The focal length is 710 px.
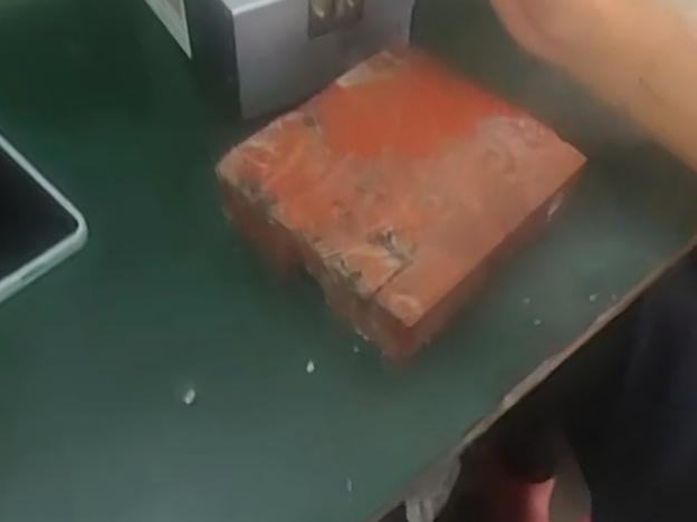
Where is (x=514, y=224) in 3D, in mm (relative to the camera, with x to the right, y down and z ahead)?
(78, -17, 334)

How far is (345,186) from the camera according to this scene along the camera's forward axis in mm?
341

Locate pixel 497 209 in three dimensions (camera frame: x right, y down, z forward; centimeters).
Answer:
(7.2, -2.5, 33.9)

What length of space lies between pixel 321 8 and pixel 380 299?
0.169m

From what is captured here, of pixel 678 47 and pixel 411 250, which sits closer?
pixel 411 250

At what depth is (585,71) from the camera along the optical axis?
37.6cm

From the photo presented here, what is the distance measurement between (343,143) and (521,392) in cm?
14.9

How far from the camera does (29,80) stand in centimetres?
42.7

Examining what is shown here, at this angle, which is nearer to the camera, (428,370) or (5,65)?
(428,370)

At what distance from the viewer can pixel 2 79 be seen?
1.402ft

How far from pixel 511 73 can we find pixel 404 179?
0.353 feet

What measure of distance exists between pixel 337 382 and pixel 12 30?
0.293 m

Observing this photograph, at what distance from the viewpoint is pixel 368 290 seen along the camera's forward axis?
31.1cm

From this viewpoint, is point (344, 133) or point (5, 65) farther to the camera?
point (5, 65)

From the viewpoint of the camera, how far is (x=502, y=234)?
331 millimetres

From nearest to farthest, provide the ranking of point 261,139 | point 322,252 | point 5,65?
1. point 322,252
2. point 261,139
3. point 5,65

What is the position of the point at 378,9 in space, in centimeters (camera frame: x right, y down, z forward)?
(1.7, -14.5, 40.6)

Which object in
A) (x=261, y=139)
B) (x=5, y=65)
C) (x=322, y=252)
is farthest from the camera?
(x=5, y=65)

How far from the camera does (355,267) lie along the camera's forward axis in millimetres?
317

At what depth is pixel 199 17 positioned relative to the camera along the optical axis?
38.5cm

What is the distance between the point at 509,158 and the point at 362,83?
0.290ft

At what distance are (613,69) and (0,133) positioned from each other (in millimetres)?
335

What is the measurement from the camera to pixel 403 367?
1.112 ft
